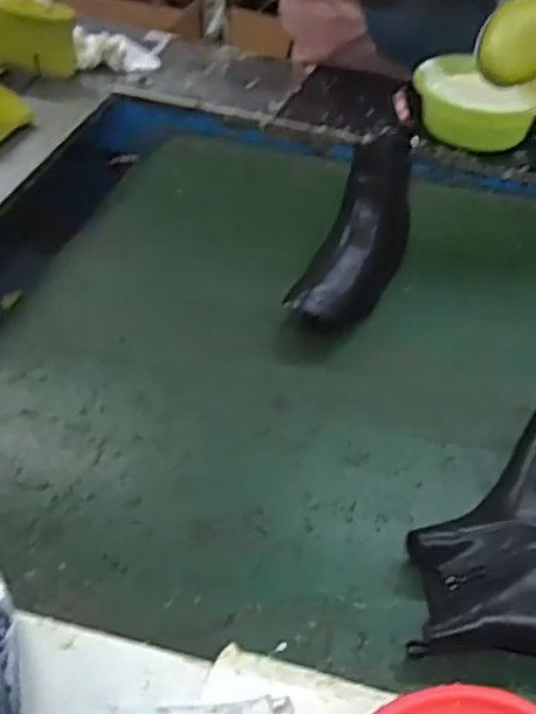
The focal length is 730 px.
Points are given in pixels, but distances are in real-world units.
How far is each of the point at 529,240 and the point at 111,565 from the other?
2.108 feet

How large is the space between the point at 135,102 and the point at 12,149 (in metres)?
0.240

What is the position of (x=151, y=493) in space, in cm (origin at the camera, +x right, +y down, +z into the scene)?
(-10.4, 12.6, 68.8)

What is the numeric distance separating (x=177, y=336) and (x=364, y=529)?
1.041 feet

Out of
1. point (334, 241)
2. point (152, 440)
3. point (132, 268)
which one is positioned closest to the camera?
point (152, 440)

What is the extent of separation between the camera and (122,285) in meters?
0.883

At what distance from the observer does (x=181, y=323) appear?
84.4 cm

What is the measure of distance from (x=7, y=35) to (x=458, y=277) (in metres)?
0.709

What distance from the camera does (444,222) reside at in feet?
3.048

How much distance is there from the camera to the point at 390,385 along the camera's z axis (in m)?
0.768

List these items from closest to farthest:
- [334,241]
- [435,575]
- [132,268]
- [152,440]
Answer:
1. [435,575]
2. [152,440]
3. [334,241]
4. [132,268]

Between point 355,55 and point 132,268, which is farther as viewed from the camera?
point 355,55

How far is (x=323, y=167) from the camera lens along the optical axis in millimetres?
1085

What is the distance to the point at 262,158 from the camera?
3.607 ft

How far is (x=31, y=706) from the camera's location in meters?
0.520

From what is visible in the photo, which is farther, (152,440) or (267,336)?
(267,336)

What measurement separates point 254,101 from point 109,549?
28.86 inches

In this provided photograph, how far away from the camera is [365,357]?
2.606ft

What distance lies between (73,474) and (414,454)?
321 mm

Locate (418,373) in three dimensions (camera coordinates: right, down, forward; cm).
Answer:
(16.6, 1.9, 77.9)

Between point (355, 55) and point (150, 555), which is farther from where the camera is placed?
point (355, 55)

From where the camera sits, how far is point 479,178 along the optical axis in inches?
39.61

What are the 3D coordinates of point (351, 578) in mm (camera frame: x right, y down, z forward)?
(73, 190, 614)
